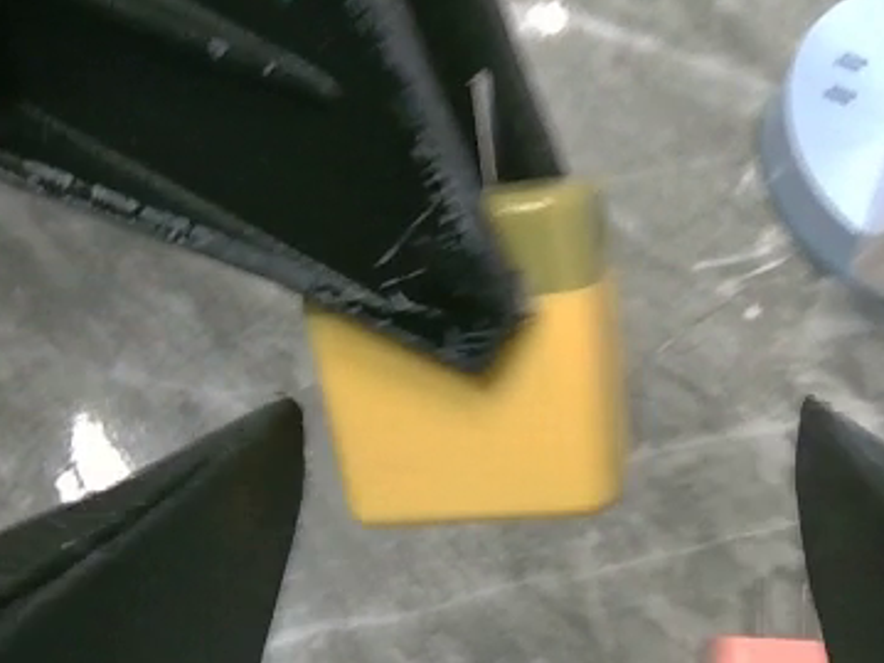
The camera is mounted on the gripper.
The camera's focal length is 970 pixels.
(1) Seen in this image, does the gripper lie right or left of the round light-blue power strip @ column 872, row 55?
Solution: left
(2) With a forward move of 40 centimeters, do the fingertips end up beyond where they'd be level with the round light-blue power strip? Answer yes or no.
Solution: Yes.
